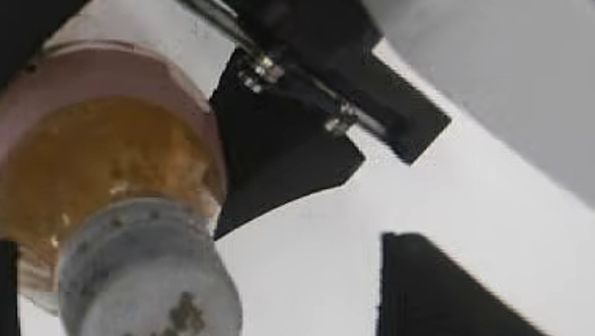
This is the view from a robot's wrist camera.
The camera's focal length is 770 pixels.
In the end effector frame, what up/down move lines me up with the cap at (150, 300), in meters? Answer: down: 0.005
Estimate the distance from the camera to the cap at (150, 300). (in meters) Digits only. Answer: 0.129
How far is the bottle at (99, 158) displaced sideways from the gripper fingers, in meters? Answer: left: 0.021
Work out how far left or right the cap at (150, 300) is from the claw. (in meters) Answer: left: 0.009
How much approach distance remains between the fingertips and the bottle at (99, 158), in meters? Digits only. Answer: 0.043
